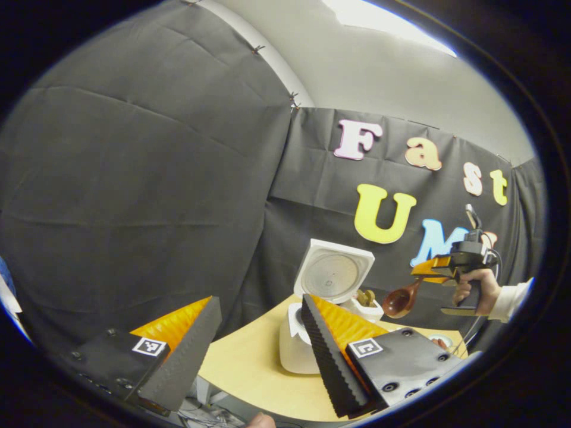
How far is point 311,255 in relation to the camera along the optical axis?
0.62 metres

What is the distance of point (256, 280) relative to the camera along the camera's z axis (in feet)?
3.86

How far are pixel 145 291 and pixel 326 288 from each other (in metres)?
0.70

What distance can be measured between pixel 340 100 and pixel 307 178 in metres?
2.56

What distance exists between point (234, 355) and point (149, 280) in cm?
44.1

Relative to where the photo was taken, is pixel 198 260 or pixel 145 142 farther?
pixel 198 260

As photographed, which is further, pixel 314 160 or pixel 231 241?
pixel 314 160

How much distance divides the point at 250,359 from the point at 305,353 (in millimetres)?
196

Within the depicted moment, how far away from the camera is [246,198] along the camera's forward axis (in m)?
1.03

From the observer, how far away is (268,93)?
39.10 inches

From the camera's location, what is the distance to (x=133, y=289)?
467 millimetres

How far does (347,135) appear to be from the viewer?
3.875 ft

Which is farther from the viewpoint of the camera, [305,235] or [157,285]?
[305,235]

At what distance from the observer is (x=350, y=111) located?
1.22 meters

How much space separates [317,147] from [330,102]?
2.42 m

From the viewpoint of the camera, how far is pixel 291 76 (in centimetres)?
217.5

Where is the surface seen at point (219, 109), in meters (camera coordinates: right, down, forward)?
(-0.275, -0.534, 0.691)

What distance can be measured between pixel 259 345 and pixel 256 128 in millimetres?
1162

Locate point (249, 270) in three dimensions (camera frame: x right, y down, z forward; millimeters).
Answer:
(-231, 421, 1183)

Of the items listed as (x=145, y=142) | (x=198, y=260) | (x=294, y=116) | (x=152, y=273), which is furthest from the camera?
(x=294, y=116)

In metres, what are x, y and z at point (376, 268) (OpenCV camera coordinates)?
(0.533, 0.345, 0.963)

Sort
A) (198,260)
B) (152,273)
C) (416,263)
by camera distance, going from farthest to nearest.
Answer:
(416,263) > (198,260) > (152,273)

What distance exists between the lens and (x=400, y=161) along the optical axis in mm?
1015
